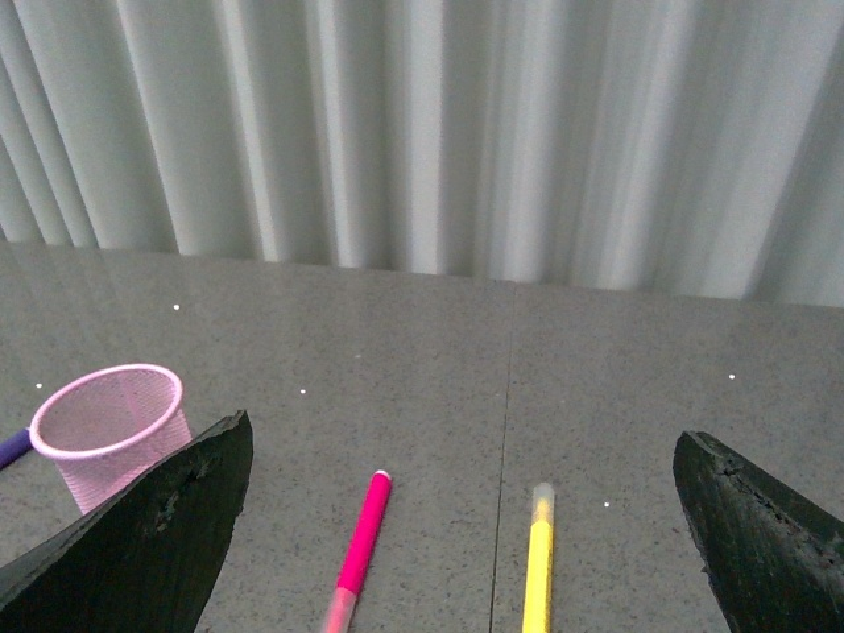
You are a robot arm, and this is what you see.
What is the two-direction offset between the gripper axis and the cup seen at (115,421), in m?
0.232 m left, 0.182 m down
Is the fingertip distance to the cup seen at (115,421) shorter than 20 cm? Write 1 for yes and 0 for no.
0
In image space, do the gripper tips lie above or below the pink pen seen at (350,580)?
above
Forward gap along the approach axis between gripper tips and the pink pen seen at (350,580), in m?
0.125 m
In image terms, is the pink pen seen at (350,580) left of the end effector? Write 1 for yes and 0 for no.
1
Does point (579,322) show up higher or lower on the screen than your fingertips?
higher
